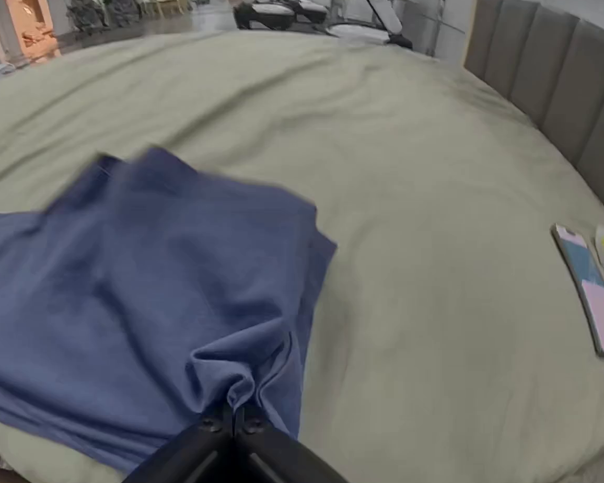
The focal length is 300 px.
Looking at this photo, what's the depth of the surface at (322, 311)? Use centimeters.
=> 17.5 centimetres
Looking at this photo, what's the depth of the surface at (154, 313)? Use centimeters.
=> 13.5 centimetres
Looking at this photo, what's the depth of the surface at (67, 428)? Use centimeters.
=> 9.2 centimetres
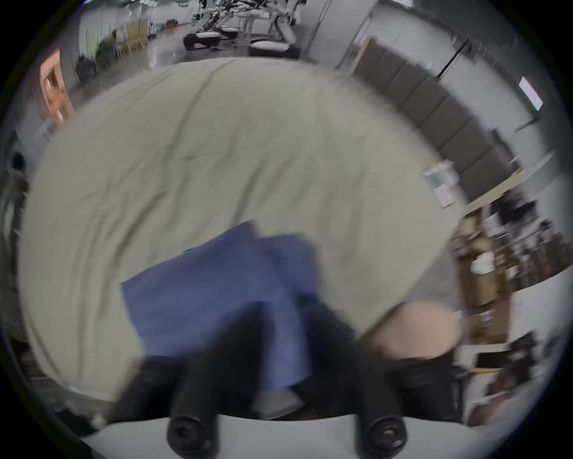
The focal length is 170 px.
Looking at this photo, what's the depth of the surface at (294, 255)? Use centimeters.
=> 19.4 centimetres
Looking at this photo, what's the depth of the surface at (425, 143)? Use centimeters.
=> 54.3 centimetres
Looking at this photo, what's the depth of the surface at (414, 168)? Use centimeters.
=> 41.9 centimetres
